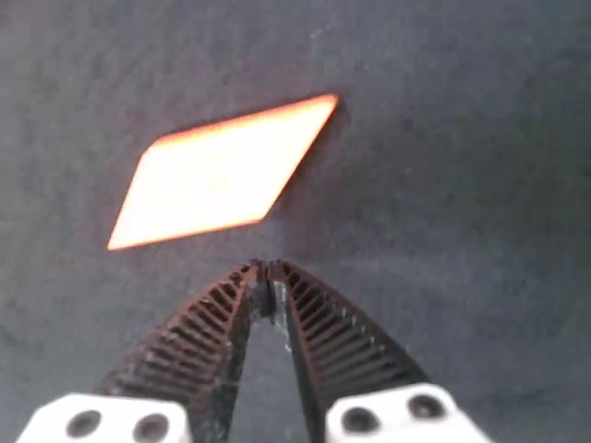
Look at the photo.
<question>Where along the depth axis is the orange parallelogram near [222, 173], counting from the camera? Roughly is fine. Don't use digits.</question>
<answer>five inches</answer>
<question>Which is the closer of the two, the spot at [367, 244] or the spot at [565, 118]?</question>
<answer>the spot at [565, 118]</answer>
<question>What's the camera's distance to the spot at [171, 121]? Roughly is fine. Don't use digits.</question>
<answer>four inches</answer>
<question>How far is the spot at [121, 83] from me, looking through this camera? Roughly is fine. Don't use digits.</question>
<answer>four inches</answer>
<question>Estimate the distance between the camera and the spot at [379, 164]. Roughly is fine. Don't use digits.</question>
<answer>four inches</answer>
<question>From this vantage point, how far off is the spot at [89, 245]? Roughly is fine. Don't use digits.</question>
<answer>five inches</answer>
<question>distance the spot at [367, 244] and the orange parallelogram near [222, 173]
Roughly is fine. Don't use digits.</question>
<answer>two inches</answer>
